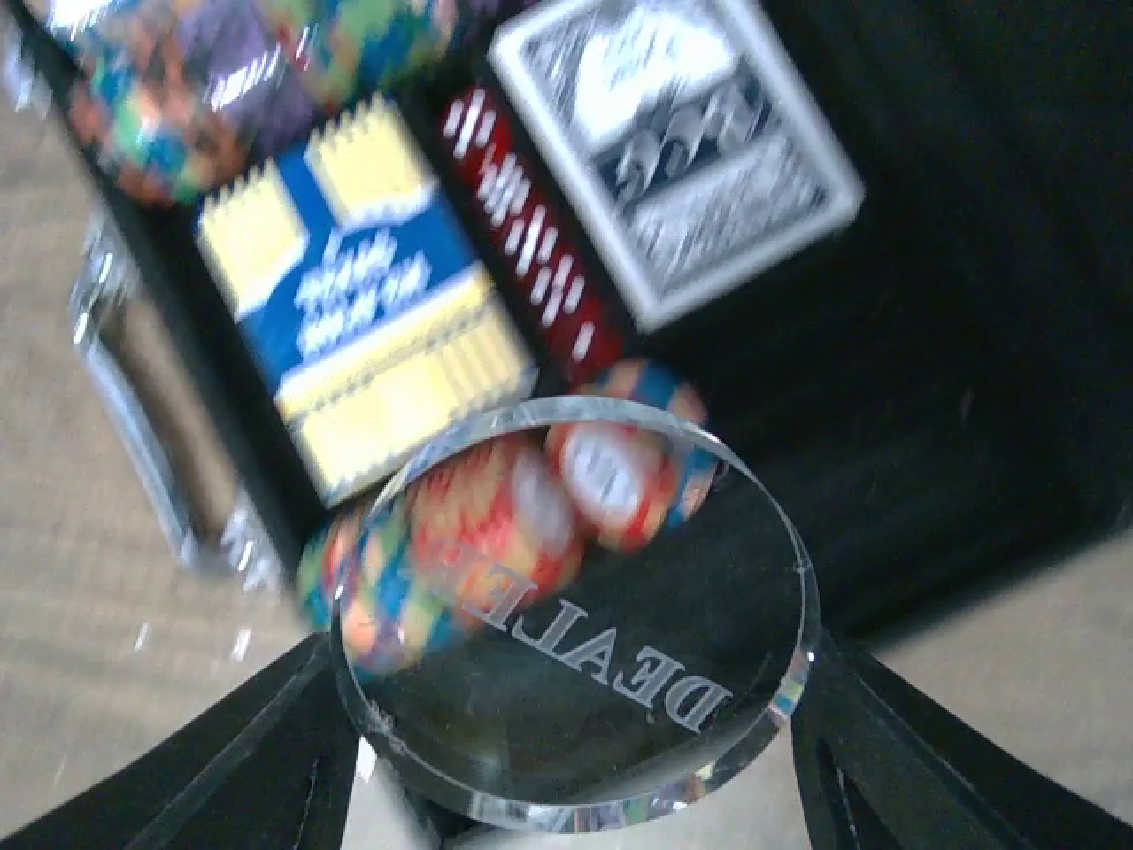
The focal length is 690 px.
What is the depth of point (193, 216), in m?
0.20
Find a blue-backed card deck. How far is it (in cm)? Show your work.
Location: (670, 114)
Edge pixels: (564, 188), (788, 60)
Span in pixels = √((788 − 564)² + (188 − 60)²) = 258 px
Real span ≈ 6.8 cm
Depth = focal length × real span / span in pixels = 690 × 6.8 / 258 = 18.2 cm
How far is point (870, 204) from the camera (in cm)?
18.2
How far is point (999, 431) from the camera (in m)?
0.19
